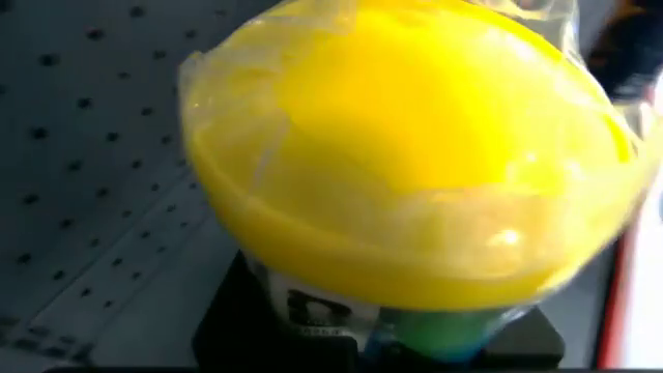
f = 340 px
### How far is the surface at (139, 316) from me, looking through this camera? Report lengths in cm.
Looks like 23.9 cm.

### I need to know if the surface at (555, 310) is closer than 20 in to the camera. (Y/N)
Y

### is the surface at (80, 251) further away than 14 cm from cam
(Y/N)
Y

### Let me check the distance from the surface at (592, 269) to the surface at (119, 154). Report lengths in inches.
Estimated: 12.5 in.

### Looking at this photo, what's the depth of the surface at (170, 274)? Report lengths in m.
I'd estimate 0.255 m.

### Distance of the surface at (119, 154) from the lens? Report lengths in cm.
I'd say 21.1 cm.

